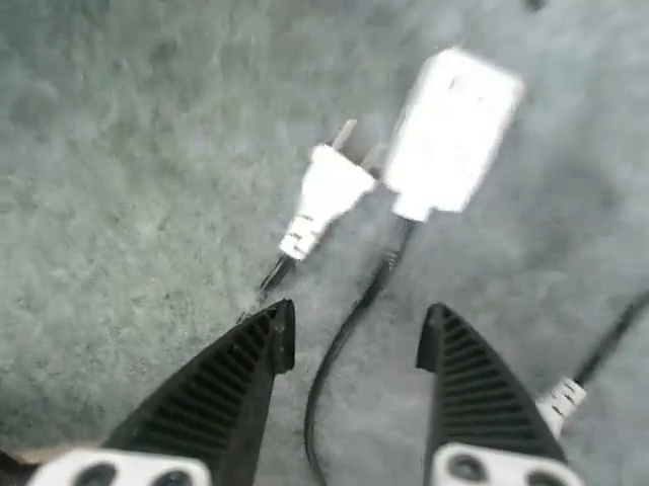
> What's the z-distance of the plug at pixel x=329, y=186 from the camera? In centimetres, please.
Approximately 16.5 cm.
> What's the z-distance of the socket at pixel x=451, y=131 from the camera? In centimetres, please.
Approximately 15.3 cm.
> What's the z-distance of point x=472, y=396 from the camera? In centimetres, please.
Approximately 9.4 cm.
